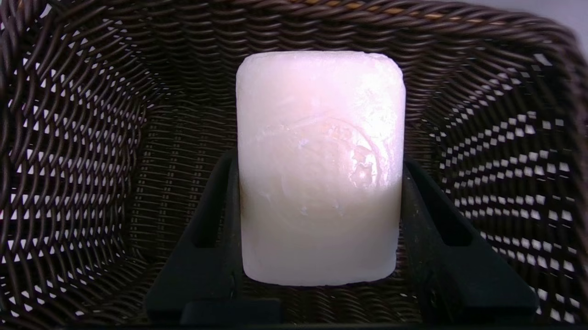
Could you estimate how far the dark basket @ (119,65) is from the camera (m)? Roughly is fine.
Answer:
Approximately 0.20 m
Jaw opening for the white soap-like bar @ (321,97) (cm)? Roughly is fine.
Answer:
Approximately 6 cm
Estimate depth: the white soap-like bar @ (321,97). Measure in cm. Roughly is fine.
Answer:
Approximately 11 cm
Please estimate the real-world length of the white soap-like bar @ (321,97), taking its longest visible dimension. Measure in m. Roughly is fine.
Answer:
Approximately 0.09 m
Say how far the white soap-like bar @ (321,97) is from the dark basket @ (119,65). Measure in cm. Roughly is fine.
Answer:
Approximately 17 cm
